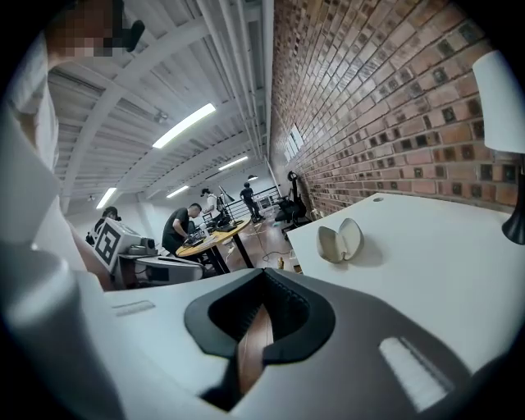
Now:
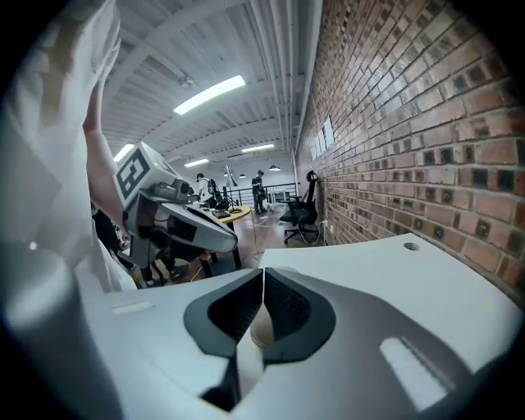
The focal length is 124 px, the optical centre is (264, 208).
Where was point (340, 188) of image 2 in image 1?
[318, 179]
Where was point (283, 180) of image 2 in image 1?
[264, 186]
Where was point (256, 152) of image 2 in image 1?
[232, 167]
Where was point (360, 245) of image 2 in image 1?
[345, 209]
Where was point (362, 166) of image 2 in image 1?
[331, 158]
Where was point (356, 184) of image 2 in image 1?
[330, 172]
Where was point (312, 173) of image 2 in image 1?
[291, 173]
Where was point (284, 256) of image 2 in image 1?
[301, 231]
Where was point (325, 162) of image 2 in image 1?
[300, 161]
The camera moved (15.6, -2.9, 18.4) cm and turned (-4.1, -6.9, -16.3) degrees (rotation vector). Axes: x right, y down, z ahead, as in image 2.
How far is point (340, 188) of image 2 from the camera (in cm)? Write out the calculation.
Same point in image 1: (318, 179)
Lens distortion: too large to triangulate
Depth ~ 108.0 cm
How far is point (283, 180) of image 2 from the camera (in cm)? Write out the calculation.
Same point in image 1: (264, 186)
Lens distortion: small
Corrected for the turn = (264, 186) rotated by (4.1, 6.9, 16.3) degrees = (287, 180)
Disparity in x = 287 - 283 = 4 px, too small to triangulate
Depth ~ 422.3 cm
